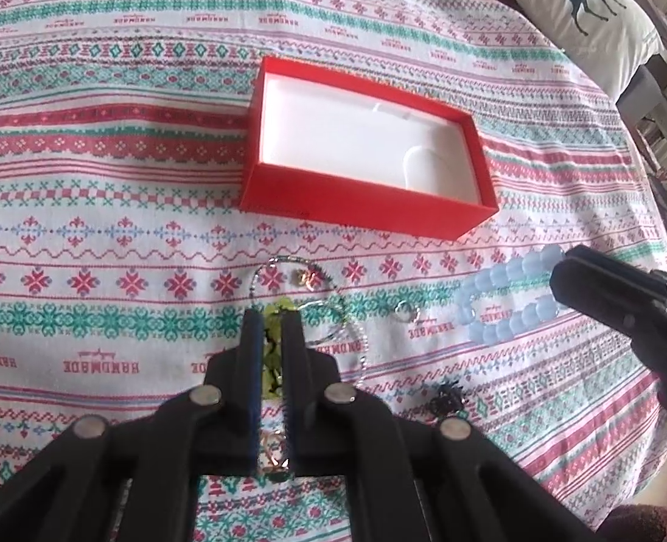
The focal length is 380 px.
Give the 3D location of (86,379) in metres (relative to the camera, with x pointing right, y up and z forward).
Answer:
(-0.124, -0.061, 0.157)

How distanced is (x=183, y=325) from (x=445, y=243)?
0.696ft

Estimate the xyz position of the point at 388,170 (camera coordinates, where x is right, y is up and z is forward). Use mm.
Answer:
(40, 69, 255)

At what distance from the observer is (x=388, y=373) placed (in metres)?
0.24

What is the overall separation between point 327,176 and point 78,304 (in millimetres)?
157

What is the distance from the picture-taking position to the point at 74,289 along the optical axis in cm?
17.0

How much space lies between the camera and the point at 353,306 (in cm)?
24.9

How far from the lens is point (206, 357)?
0.660 ft

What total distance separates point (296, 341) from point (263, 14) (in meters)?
0.34

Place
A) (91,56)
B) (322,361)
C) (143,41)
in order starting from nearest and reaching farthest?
(322,361) < (91,56) < (143,41)

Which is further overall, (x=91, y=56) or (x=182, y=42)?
(x=182, y=42)

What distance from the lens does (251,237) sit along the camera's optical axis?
237 mm

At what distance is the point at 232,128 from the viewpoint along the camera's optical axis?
25.8 cm

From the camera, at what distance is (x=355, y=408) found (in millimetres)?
80

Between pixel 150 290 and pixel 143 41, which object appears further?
pixel 143 41

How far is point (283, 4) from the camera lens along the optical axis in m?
0.31

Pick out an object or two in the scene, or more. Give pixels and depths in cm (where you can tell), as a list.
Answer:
- red box (364, 205): 24.1 cm
- small ring (403, 312)
- dark trinket (446, 396): 23.7 cm
- silver chain (285, 265)
- yellow-green bead bracelet (270, 368)

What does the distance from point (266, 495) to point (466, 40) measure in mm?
548
